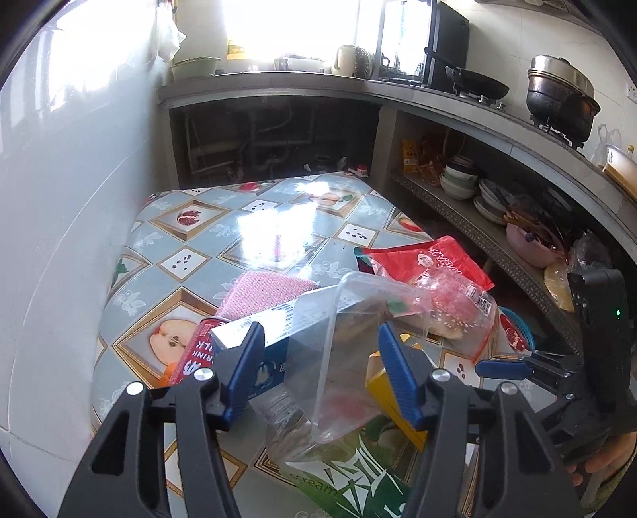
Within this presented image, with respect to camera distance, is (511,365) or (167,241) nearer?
(511,365)

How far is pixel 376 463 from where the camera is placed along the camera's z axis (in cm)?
12.0

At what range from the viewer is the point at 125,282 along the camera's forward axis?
0.27m

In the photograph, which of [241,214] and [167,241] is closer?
[167,241]

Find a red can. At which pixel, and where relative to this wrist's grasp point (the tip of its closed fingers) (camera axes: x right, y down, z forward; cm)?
(195, 351), offset (-9.6, 3.0, 3.6)

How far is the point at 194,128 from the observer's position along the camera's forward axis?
112.3 cm

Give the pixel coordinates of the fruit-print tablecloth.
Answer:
(191, 223)

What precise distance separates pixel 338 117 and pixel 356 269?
1.27 m

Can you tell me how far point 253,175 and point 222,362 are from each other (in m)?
1.44

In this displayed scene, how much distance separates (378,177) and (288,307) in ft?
3.53

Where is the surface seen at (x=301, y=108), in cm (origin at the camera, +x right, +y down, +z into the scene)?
(-9.1, -87.5, 113.5)

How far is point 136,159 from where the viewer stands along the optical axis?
46.7 cm

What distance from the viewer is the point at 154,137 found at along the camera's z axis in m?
0.63

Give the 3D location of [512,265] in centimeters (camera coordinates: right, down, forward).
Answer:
(61.7, -0.9, 59.8)

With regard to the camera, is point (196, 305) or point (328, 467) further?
point (196, 305)

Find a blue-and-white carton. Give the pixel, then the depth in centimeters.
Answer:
(273, 356), 14.8 centimeters

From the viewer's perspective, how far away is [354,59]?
110.9 centimetres

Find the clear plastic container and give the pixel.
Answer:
(346, 359)

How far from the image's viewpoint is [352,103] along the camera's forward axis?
3.955ft

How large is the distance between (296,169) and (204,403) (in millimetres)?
1345

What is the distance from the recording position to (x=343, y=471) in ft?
0.37

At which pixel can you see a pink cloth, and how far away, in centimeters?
(263, 291), 26.5 centimeters
